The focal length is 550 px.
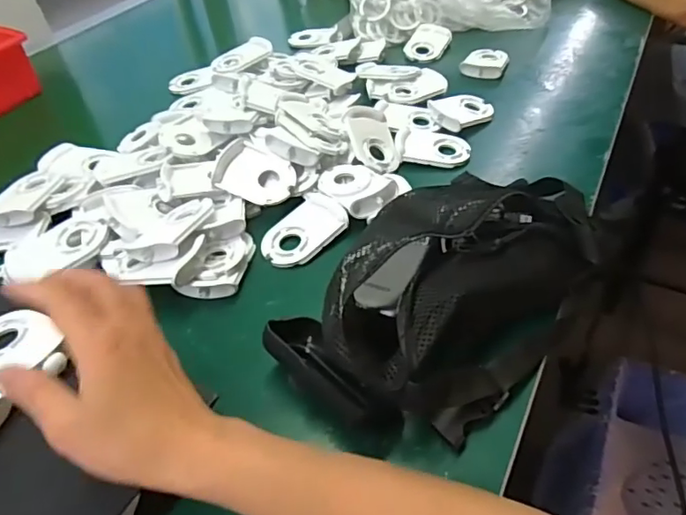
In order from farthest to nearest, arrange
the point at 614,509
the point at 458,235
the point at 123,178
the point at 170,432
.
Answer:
the point at 614,509
the point at 123,178
the point at 458,235
the point at 170,432

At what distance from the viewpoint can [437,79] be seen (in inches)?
27.55

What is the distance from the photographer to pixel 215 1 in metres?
1.310

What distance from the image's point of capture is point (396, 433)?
0.398 m

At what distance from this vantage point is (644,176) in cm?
153.9

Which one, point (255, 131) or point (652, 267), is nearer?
point (255, 131)

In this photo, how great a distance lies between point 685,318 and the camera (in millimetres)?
1447

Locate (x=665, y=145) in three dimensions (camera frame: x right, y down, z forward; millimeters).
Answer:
(923, -318, 1448)

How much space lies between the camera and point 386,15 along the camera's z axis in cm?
83.9

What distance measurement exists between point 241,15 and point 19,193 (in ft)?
2.982

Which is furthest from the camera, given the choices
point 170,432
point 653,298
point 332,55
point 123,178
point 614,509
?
point 653,298

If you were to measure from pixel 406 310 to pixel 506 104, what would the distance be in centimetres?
41.3

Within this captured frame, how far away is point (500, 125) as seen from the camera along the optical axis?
0.641m

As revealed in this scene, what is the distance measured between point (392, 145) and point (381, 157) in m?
0.020

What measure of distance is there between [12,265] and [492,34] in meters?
0.719

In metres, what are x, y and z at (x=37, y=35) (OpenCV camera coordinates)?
(-0.693, -0.512, 1.298)

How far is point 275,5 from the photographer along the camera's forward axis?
1.319 metres

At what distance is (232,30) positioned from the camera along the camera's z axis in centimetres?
135.5

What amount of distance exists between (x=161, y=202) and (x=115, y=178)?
0.223 ft

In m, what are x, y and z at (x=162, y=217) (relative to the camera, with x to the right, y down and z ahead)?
(-0.170, -0.041, 0.546)

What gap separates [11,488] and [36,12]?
1259mm

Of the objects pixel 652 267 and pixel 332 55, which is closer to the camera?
pixel 332 55

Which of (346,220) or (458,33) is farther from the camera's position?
(458,33)
